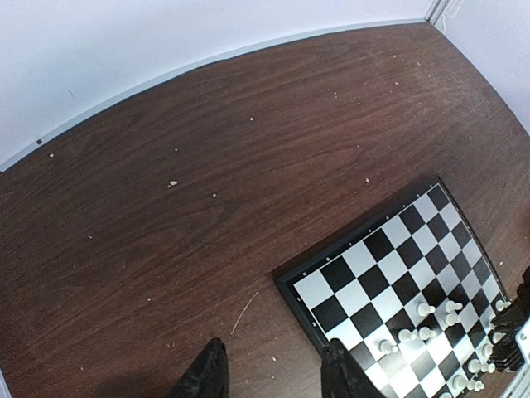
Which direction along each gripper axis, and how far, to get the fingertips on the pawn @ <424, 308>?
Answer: Move the gripper 17.9 cm to the right, 14.1 cm down and 14.9 cm forward.
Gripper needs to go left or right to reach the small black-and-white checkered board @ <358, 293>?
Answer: My answer: right.
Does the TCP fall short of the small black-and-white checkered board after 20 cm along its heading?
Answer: No.
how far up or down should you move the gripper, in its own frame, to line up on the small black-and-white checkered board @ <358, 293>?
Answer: Shift 12.0 cm down.
